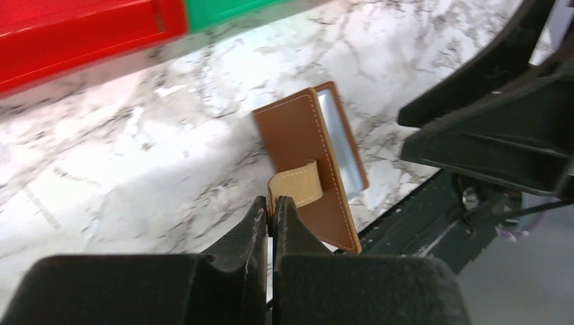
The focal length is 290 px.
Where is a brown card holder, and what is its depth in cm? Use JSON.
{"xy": [290, 120], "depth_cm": 18.7}
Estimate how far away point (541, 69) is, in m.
0.14
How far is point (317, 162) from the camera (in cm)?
17.6
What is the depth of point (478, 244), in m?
0.37
